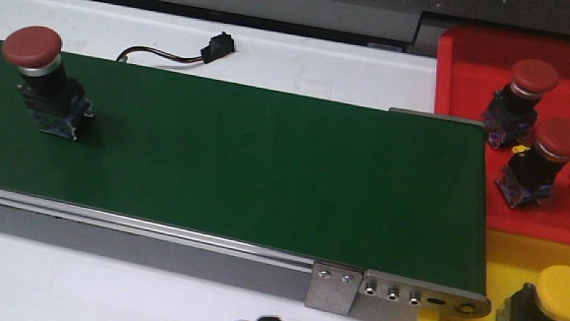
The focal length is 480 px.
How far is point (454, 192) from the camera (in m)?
0.348
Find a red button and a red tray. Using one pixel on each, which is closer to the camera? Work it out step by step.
Red button: at (33, 46), depth ≈ 31.3 cm
Red tray: at (477, 56), depth ≈ 51.8 cm
Comparison: 31.3 < 51.8
Closer: red button
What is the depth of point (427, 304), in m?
0.319
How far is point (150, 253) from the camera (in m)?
0.402
